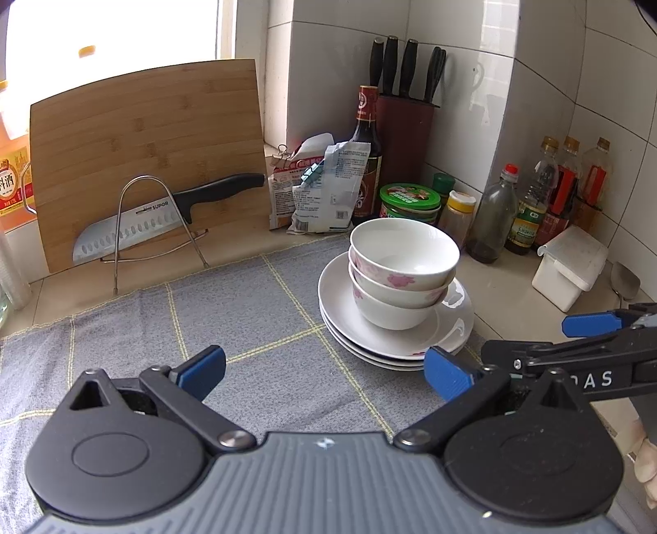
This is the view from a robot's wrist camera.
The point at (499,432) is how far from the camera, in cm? 5.4 cm
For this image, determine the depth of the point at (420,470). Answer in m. 0.047 m
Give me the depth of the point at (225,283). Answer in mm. 404 mm
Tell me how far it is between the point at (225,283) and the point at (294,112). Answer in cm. 31.9 cm
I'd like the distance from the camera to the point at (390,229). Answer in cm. 33.8 cm
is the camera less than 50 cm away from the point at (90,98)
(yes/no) Yes
